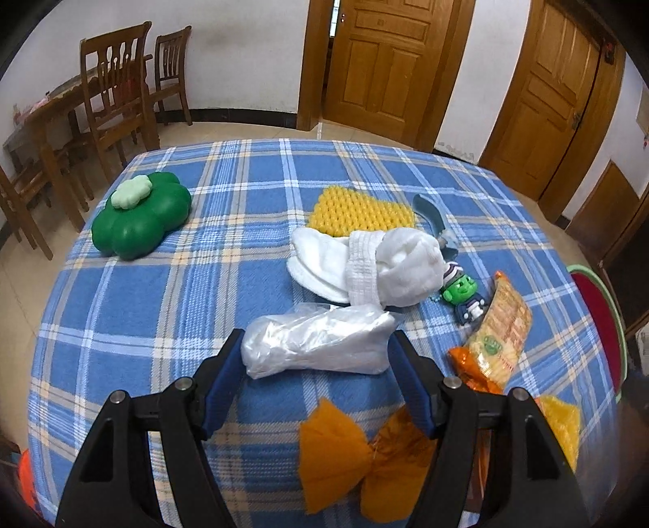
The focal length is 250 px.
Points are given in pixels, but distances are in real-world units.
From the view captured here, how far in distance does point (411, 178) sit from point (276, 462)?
0.289 meters

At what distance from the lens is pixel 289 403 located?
0.113m

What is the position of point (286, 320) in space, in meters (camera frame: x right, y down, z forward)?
(-0.016, 0.023, 0.111)

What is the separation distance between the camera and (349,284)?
0.416 feet

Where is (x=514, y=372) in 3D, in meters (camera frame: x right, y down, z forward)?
(0.138, 0.074, 0.127)

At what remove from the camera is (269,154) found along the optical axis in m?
0.258

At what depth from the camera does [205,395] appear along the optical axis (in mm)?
67

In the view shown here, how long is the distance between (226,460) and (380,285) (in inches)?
4.62

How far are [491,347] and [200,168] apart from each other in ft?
0.990

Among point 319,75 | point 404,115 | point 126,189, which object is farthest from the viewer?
point 404,115

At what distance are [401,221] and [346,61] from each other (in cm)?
194.1

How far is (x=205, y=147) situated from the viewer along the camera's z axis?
264 millimetres

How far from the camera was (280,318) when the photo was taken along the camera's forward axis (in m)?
0.112

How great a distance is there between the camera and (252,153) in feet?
0.849

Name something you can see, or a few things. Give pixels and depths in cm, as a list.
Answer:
- blue plaid tablecloth (162, 309): 13.3 cm

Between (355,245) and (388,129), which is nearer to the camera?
(355,245)

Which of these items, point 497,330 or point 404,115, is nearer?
point 497,330

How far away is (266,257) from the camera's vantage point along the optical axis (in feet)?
0.550
